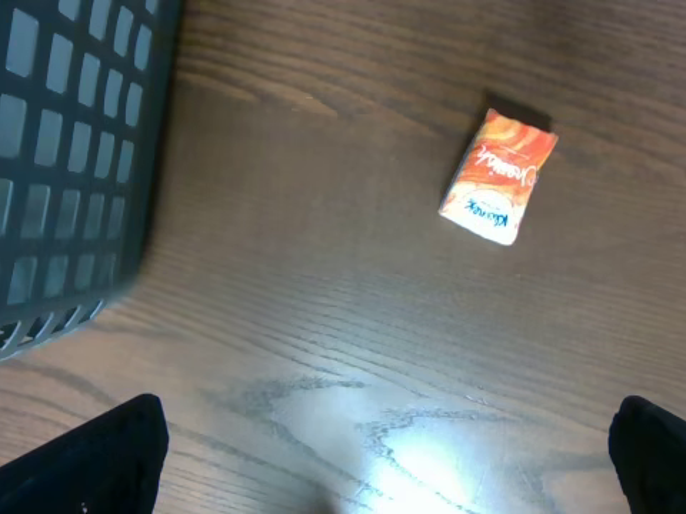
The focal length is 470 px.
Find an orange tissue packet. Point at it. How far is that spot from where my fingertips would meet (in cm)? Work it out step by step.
Where the fingertips would meet: at (382, 421), depth ~ 9.5 cm
Orange tissue packet: at (499, 177), depth ~ 28.6 cm
Forward = object depth - fingertip depth = 28.6 - 9.5 = 19.1 cm
Right of the fingertips ~ 7.0 cm
Down from the fingertips ~ -8.3 cm
Total distance = sqrt(forward**2 + right**2 + down**2) = sqrt(19.1**2 + 7.0**2 + (-8.3)**2) = 22.0 cm
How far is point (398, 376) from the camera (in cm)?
32.9
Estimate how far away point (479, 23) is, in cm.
31.8
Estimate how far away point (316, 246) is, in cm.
33.3
